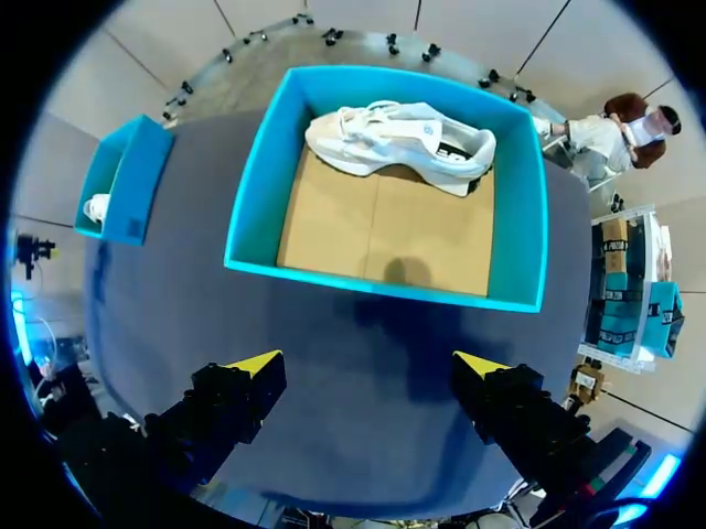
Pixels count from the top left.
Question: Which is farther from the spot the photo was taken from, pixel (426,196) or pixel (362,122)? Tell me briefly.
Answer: Pixel (426,196), by depth.

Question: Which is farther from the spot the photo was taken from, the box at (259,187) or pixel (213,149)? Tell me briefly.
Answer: Pixel (213,149), by depth.

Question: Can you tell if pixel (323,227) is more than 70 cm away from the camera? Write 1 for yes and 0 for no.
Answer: 0

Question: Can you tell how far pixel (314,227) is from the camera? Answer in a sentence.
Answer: That's 36.0 cm.

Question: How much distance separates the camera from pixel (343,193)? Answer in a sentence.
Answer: It's 36.1 cm away.

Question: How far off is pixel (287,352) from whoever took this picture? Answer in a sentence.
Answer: I'd estimate 36.2 cm.

